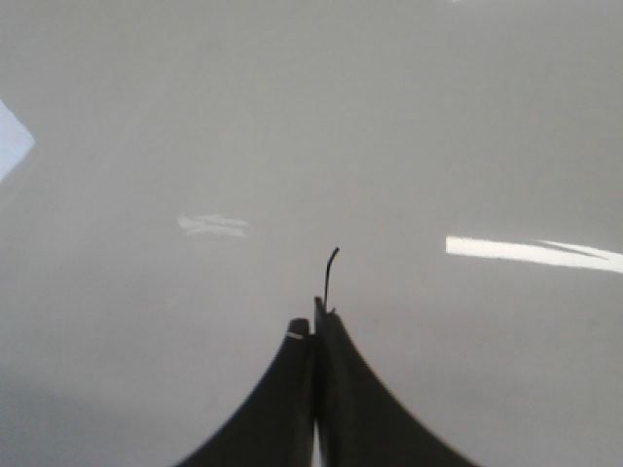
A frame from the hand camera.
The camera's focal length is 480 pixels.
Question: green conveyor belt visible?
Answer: No.

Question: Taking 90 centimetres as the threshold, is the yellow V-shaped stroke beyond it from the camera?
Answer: No yellow V-shaped stroke in this image.

Question: Distance, pixel (463, 374) to pixel (593, 114)? Give it in centimeters. A rough figure will do. Digits only.
Answer: 22

